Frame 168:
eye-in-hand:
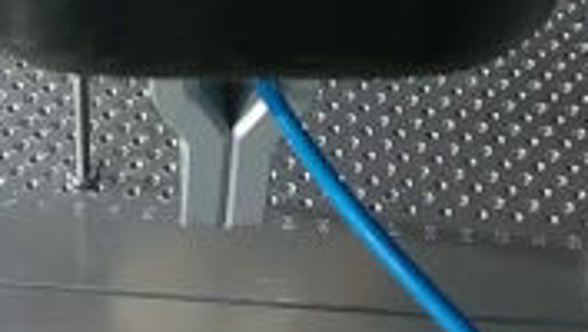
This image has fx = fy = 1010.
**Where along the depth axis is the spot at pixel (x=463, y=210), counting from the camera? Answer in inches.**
Around 23.8 inches

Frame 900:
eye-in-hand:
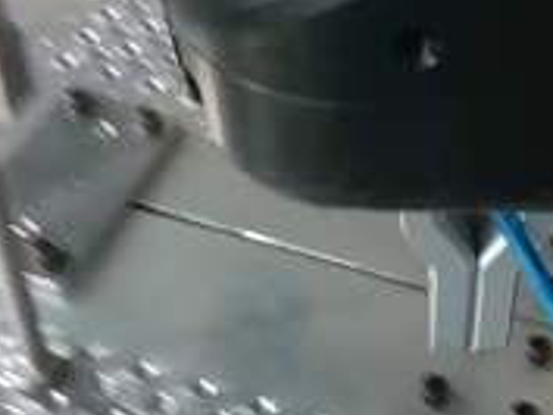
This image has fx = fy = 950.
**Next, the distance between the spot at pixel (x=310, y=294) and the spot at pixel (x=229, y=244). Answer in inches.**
Around 1.5 inches

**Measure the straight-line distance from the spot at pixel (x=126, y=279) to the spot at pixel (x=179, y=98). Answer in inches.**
Around 4.2 inches

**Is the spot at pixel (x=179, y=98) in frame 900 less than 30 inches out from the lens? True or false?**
True

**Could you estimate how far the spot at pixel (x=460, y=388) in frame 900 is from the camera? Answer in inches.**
Around 12.2 inches

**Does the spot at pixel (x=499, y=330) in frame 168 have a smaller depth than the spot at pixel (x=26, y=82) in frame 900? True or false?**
False

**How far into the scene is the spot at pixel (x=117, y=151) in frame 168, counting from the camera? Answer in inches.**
Around 23.6 inches

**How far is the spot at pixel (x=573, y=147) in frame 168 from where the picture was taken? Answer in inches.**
Around 25.5 inches

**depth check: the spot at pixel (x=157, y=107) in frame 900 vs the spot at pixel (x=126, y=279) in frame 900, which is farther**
The spot at pixel (x=157, y=107) in frame 900

